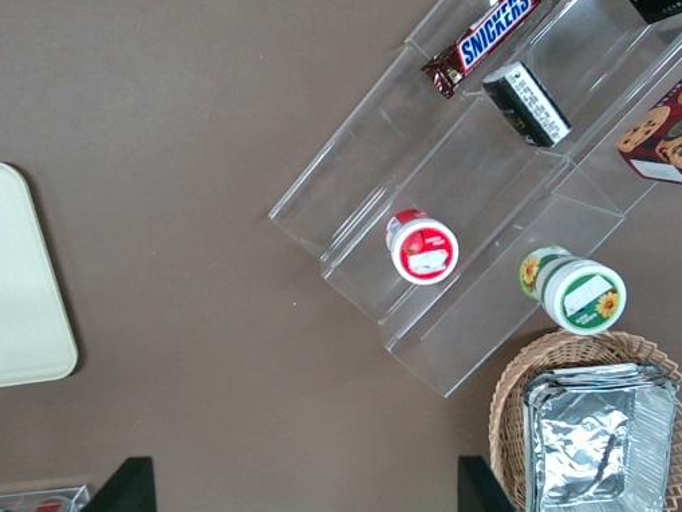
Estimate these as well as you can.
(1) Estimate the distance from the camera to the point at (14, 362).
A. 432 millimetres
B. 627 millimetres
Solution: B.
(2) Estimate the distance from the camera to the point at (578, 27).
A. 550 millimetres
B. 849 millimetres
Solution: A.
(3) Estimate the distance from the camera to the point at (224, 366).
A. 1302 millimetres
B. 156 millimetres
C. 316 millimetres
D. 641 millimetres
Solution: D.
